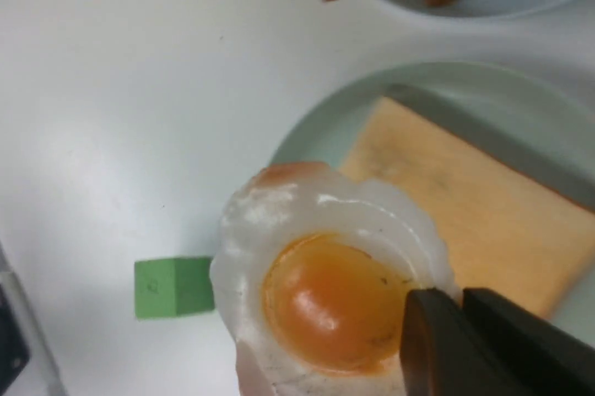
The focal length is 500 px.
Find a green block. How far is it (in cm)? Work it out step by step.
Position in the image: (172, 281)
Edge pixels: (171, 258), (175, 316)
Apparent size = √((175 − 171)² + (316 − 258)²) = 58 px
Actual size ≈ 3.5 cm
Depth = focal length × actual size / apparent size = 500 × 3.5 / 58 = 30.2 cm
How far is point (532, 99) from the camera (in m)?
0.22
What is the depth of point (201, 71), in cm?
34.6
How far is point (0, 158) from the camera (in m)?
0.48
